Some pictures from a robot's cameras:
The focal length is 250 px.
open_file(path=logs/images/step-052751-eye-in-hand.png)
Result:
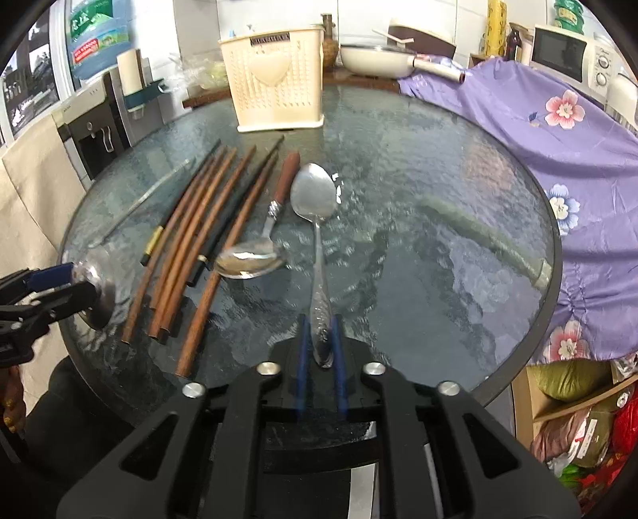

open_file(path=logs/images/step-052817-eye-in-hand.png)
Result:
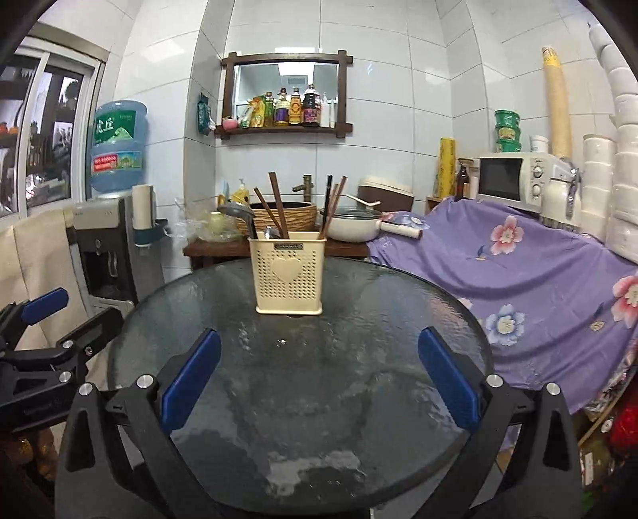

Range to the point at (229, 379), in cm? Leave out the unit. 31.1
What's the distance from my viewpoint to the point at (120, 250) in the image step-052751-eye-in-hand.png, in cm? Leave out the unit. 18.6
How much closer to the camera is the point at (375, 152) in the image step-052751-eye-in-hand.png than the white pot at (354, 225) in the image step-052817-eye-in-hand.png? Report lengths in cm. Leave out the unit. 71.2
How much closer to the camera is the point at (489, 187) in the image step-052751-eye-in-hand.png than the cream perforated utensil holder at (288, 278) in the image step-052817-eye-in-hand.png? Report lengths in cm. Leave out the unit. 24.0
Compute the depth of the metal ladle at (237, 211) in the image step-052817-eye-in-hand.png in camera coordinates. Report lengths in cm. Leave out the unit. 40.0
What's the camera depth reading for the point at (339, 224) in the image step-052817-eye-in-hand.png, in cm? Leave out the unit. 100.0
